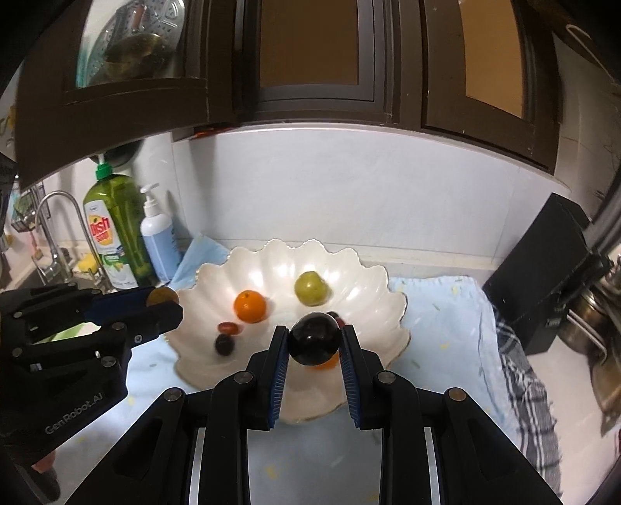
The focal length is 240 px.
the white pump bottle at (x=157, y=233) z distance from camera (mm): 336
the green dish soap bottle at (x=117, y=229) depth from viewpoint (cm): 29.3
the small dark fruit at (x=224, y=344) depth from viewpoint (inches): 10.3
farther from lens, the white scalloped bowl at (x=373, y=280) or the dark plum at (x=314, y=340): white scalloped bowl
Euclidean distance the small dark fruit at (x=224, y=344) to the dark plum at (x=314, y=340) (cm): 19.7
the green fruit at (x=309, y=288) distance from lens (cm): 32.6
